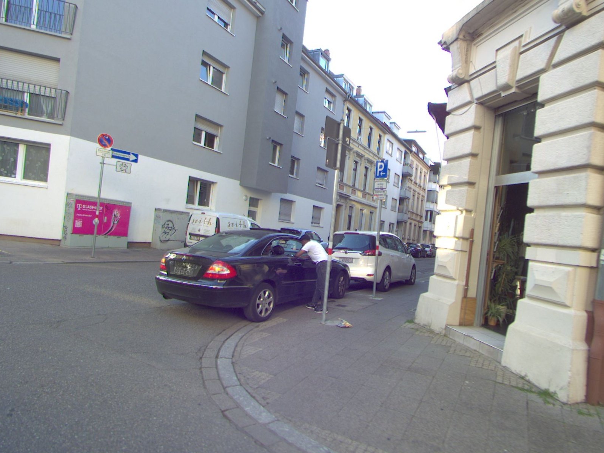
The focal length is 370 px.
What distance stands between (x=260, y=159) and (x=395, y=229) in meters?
27.8

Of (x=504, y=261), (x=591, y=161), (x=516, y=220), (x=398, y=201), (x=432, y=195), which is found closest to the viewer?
(x=591, y=161)

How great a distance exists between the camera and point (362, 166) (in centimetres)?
3302

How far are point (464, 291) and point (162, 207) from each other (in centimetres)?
1292

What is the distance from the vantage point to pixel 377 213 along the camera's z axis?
37.5m

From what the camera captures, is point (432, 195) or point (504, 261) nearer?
point (504, 261)

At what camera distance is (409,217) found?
4761 centimetres

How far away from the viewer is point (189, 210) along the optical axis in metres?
16.6

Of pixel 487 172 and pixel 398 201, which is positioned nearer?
pixel 487 172

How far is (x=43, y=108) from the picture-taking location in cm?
1218

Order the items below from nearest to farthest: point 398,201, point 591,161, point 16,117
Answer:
point 591,161 < point 16,117 < point 398,201

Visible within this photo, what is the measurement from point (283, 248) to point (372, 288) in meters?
4.62

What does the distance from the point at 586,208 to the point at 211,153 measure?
15768 millimetres

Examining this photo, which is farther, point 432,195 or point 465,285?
point 432,195

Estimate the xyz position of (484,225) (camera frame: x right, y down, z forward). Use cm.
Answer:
(280, -1, 560)

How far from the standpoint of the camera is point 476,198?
555cm

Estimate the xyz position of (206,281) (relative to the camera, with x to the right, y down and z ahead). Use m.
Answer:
(-1.38, 0.77, 5.47)

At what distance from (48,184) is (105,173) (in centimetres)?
175

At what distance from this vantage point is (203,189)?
20.5 metres

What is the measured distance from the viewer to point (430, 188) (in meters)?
54.9

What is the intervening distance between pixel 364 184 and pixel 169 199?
22300 mm

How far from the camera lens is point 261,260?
6043 mm

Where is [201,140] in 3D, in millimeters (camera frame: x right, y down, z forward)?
(-5296, -4394, 20199)
